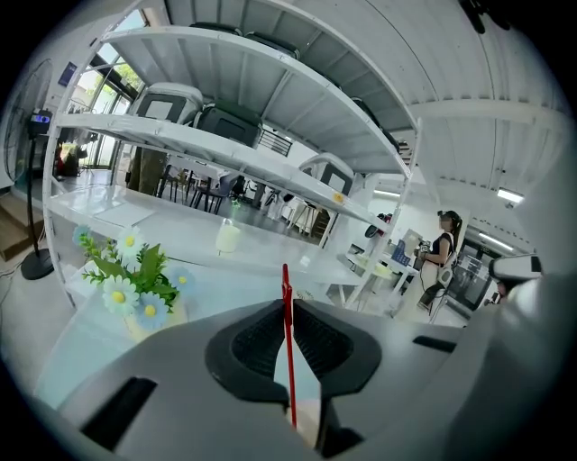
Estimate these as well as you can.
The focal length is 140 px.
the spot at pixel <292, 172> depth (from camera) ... 46.2 centimeters.
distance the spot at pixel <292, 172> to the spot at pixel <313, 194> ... 17.3 centimeters.
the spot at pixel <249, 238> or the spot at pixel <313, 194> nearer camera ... The spot at pixel <313, 194>.
